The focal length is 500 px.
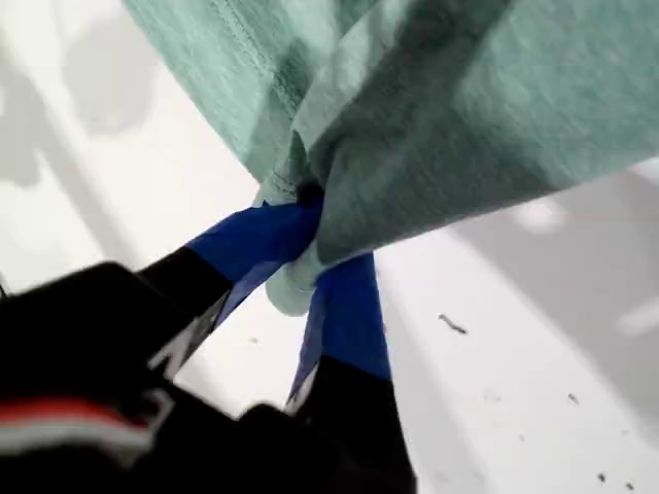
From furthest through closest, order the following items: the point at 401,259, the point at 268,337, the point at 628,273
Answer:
the point at 268,337
the point at 401,259
the point at 628,273

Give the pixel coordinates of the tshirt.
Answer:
(494,113)

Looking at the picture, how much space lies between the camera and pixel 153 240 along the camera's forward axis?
0.291 metres

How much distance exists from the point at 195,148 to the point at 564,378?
17.3 cm

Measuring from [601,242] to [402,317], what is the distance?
0.077m

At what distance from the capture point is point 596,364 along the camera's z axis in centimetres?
15.5

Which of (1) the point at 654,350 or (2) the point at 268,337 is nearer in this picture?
(1) the point at 654,350

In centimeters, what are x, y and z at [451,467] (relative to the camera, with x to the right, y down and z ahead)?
(5.4, 9.5, 22.0)

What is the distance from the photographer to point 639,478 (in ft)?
0.550

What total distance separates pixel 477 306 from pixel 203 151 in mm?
134

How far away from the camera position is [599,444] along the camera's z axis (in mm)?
170

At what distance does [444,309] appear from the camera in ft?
0.586

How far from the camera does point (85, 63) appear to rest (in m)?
0.256

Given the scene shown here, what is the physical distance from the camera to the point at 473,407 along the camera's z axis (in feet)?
0.637

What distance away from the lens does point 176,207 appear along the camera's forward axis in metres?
0.258

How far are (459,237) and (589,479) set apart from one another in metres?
0.101

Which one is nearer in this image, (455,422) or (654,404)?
(654,404)

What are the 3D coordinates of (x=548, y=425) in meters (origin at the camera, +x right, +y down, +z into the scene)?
(0.078, 0.062, 0.178)
